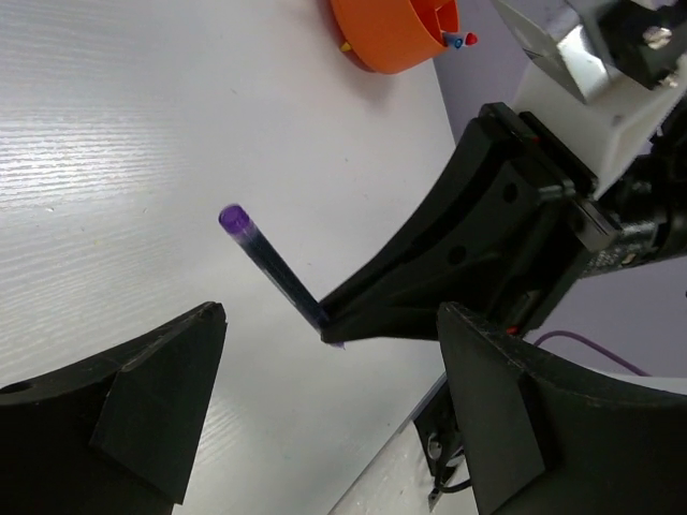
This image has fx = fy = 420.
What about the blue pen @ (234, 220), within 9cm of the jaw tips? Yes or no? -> yes
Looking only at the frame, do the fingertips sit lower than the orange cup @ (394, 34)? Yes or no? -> yes
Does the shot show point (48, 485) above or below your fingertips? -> below
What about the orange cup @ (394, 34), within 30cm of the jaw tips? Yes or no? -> no
